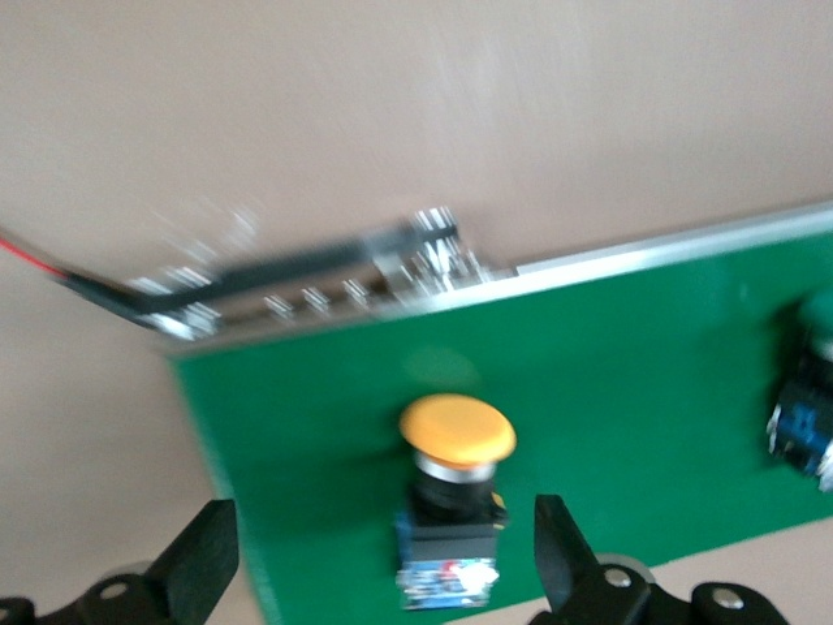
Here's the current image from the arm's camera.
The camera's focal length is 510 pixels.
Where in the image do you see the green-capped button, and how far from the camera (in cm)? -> [805, 404], 21.3 centimetres
